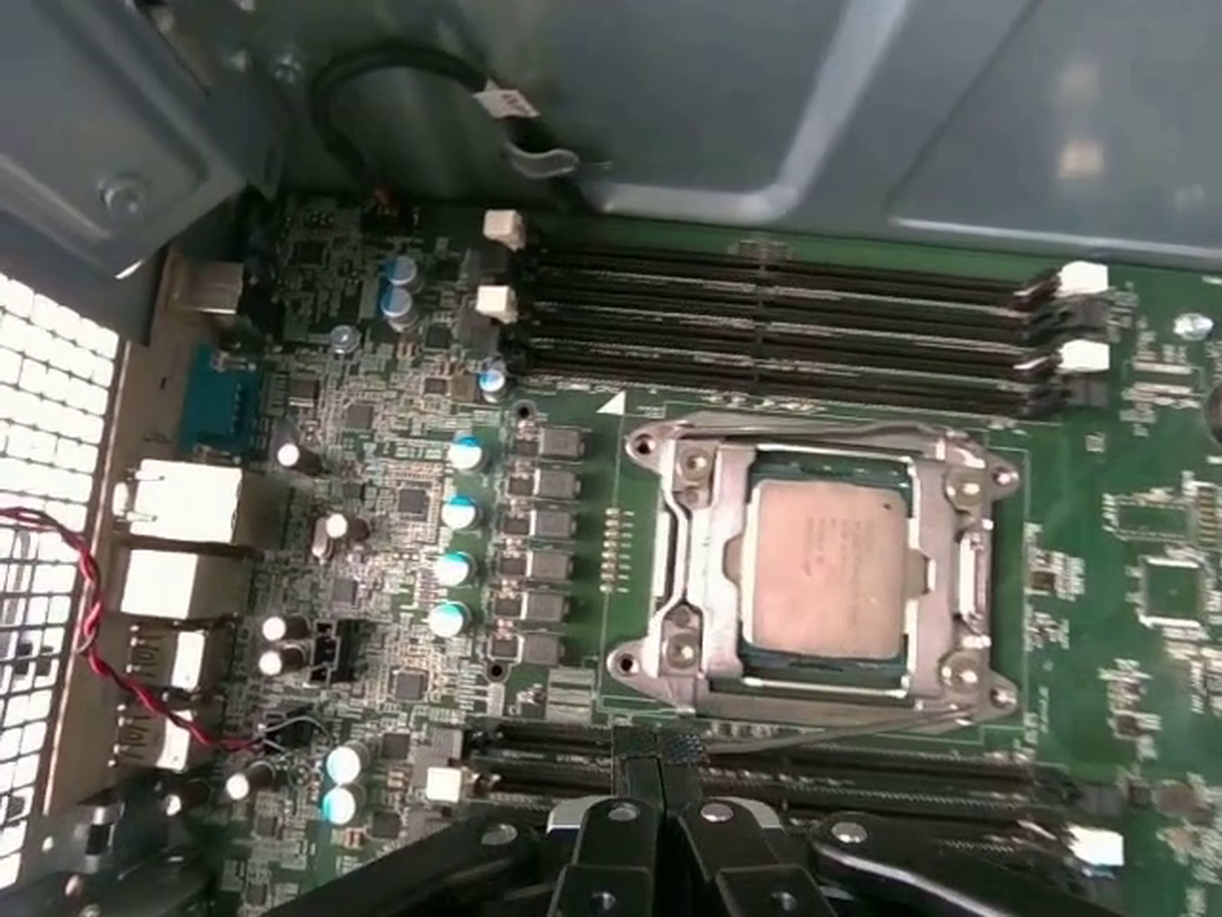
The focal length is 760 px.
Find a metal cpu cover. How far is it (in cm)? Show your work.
Pixel: (821, 597)
Edges: (656, 563), (988, 579)
Span in pixels = √((988 - 656)² + (579 - 563)²) = 332 px
Physical span ≈ 8.3 cm
Depth = focal length × physical span / span in pixels = 760 × 8.3 / 332 = 19.0 cm
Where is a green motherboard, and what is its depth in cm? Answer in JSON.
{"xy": [1110, 530], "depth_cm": 19.5}
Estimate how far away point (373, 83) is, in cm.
15.9
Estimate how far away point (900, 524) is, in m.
0.187
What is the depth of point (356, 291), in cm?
20.3
